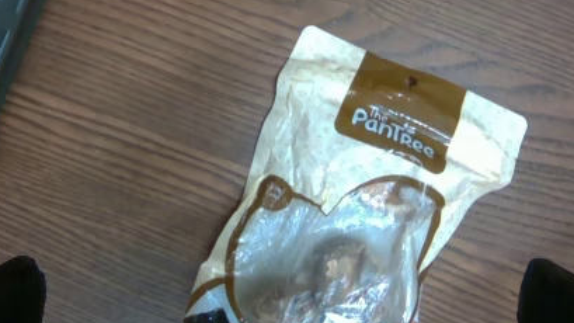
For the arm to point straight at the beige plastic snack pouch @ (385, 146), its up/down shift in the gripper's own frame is 5.8 centimetres down.
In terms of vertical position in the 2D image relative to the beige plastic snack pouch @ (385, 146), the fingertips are further down.
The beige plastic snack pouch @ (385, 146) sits 18.3 centimetres from the gripper's fingertips.
